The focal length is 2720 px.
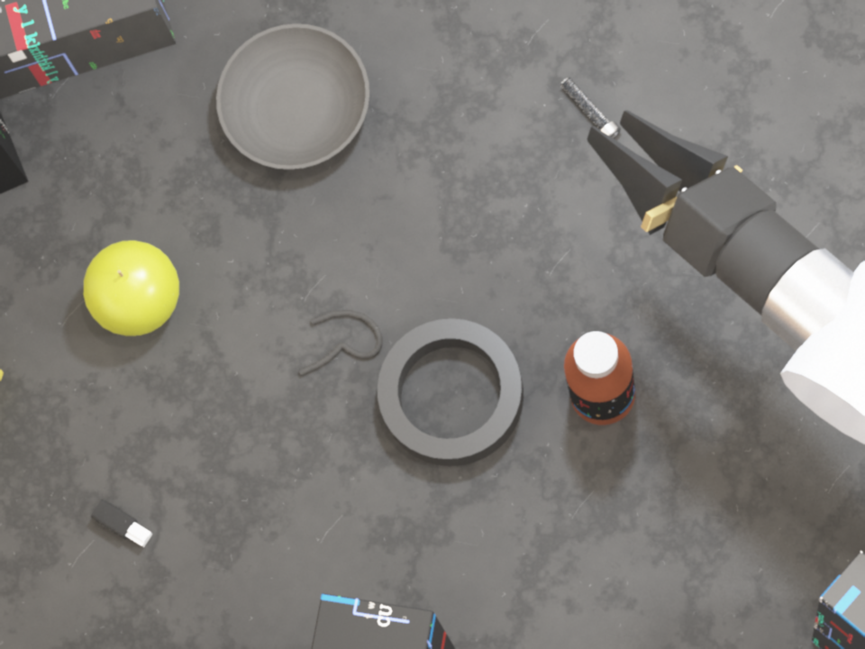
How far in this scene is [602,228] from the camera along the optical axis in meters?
2.04

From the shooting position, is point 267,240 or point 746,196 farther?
point 267,240

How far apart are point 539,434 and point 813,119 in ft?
1.04

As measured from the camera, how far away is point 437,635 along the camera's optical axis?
5.932ft

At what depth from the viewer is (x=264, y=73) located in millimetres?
2091

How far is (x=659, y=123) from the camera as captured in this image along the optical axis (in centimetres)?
205.5

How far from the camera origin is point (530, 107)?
2.07 m

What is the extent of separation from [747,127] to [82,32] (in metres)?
0.51

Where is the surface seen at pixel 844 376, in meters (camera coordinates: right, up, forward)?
(0.257, -0.032, 1.696)

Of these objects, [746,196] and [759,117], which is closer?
[746,196]

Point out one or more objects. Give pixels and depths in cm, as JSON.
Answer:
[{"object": "plug", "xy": [120, 523], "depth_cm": 200.0}]

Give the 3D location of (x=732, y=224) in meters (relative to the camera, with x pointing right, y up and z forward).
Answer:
(0.195, 0.065, 1.764)

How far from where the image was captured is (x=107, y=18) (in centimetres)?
204.3

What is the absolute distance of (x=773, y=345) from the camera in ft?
6.56

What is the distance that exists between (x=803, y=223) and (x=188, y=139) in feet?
1.55

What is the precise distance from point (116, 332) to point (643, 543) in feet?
1.38

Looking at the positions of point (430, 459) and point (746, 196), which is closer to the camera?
point (746, 196)

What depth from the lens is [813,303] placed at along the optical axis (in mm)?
1728
